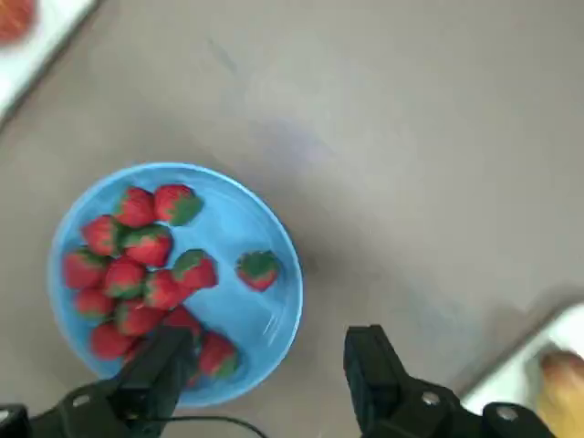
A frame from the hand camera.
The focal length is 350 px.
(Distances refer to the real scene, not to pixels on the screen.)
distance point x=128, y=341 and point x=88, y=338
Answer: 36 mm
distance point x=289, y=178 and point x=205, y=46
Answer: 118 mm
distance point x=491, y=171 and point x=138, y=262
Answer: 284 mm
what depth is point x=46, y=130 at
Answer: 282 mm
